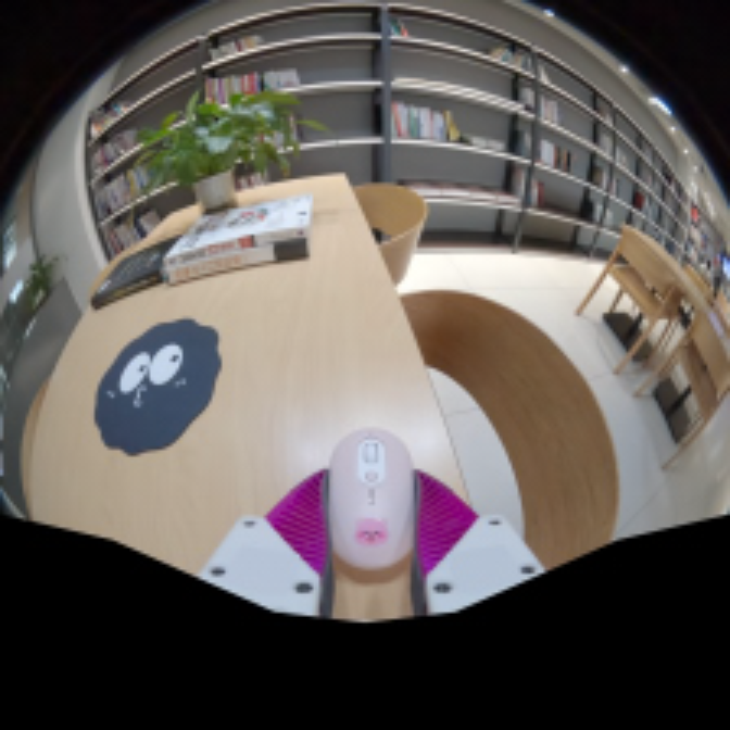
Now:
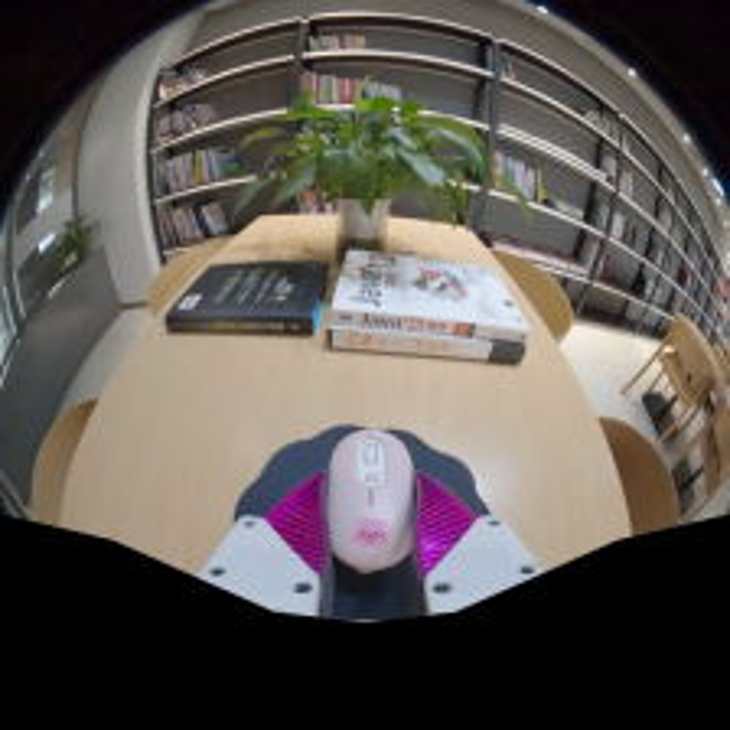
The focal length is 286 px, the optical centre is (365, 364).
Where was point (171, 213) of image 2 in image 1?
[115, 230]
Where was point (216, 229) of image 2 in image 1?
hidden
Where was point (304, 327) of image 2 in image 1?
[158, 277]
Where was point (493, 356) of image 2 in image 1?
[280, 256]
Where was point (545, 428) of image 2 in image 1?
[311, 296]
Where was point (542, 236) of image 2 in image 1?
[465, 174]
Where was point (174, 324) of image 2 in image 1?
[96, 303]
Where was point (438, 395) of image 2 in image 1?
[223, 292]
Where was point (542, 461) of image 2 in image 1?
[294, 320]
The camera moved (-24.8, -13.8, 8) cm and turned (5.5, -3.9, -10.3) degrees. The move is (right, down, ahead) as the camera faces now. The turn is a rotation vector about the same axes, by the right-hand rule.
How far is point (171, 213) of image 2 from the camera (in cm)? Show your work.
In image 1: (115, 230)
Lens distortion: too large to triangulate
Estimated depth ≈ 151.1 cm
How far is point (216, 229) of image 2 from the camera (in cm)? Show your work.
In image 1: hidden, so can't triangulate
Estimated depth ≈ 168.6 cm
